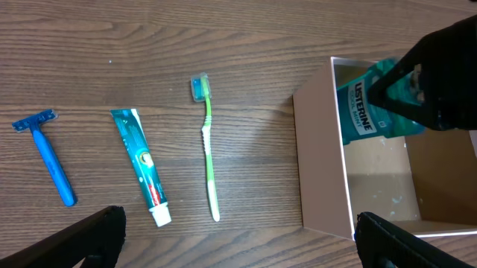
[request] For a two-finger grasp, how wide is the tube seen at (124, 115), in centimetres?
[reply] 2.1cm
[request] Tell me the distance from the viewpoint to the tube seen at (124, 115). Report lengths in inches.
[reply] 11.3in
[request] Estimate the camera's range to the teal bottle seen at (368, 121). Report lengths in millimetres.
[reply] 241mm
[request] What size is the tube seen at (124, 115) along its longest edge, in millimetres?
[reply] 142mm
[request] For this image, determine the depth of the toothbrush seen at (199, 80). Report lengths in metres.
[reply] 0.315m
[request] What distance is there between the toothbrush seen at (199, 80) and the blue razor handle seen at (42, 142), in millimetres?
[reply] 188mm
